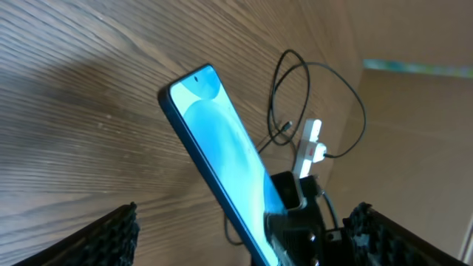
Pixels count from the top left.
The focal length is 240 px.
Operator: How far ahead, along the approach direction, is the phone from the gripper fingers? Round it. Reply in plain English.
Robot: About 6 cm, forward only.
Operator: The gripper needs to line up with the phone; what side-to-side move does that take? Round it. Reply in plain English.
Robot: About 2 cm left, I think.
